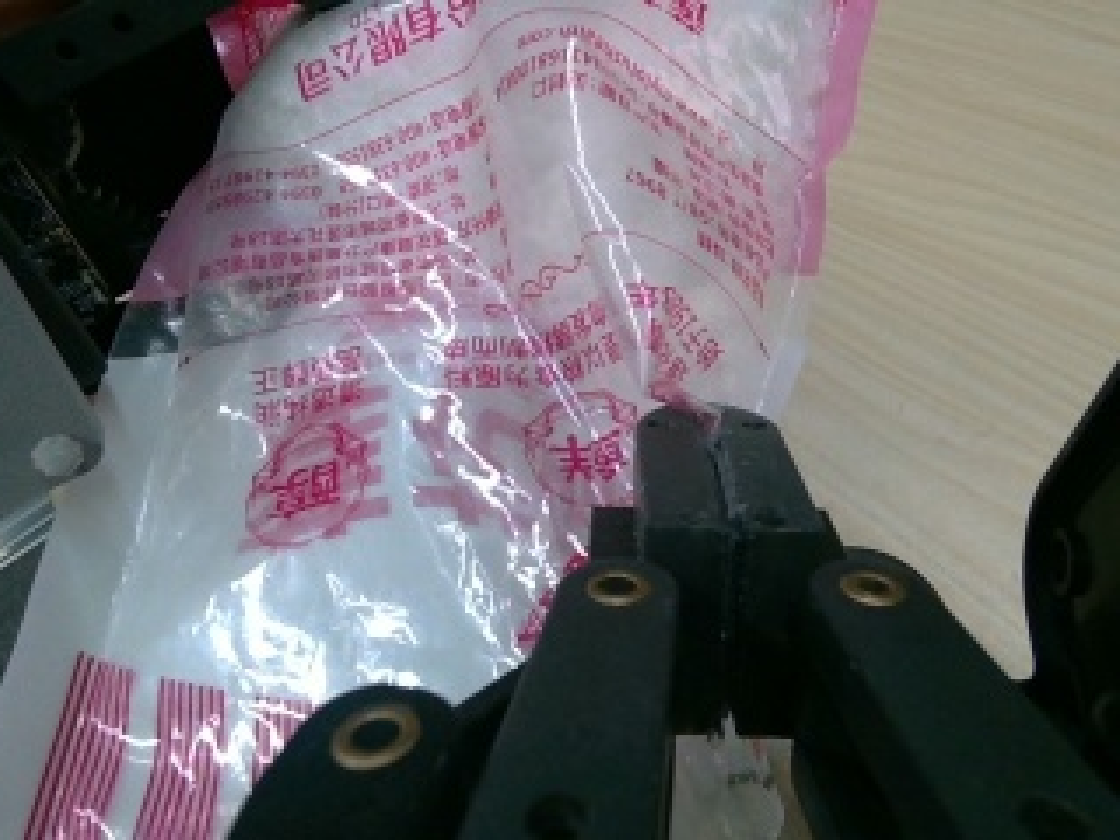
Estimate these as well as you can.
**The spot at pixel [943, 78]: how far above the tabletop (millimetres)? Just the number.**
0

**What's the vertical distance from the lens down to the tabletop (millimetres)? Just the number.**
221

